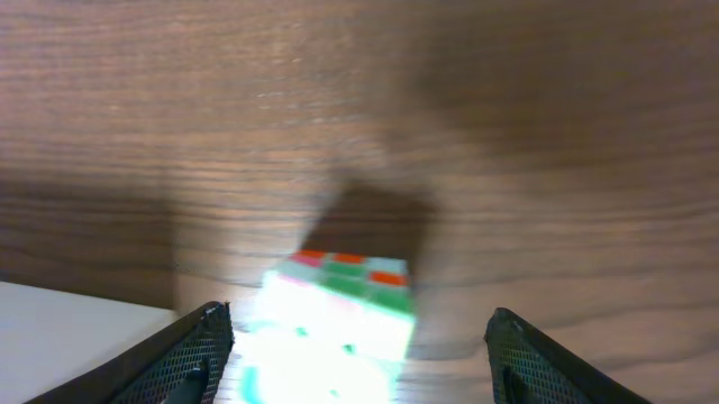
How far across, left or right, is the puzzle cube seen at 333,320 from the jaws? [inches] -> 0.3 inches to the left
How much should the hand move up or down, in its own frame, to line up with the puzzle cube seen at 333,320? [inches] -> 0.8 inches down
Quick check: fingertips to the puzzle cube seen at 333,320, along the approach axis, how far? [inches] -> around 1.1 inches
